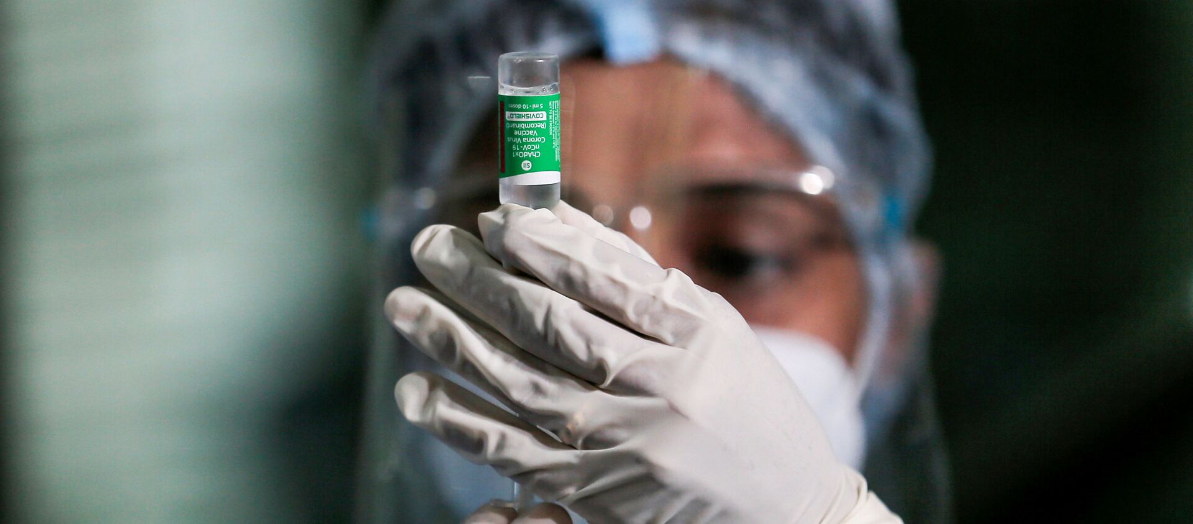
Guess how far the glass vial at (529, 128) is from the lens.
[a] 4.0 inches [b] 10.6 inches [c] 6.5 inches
b

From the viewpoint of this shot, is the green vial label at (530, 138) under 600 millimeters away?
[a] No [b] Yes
b

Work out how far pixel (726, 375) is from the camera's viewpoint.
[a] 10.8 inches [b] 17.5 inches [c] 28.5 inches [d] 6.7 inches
a

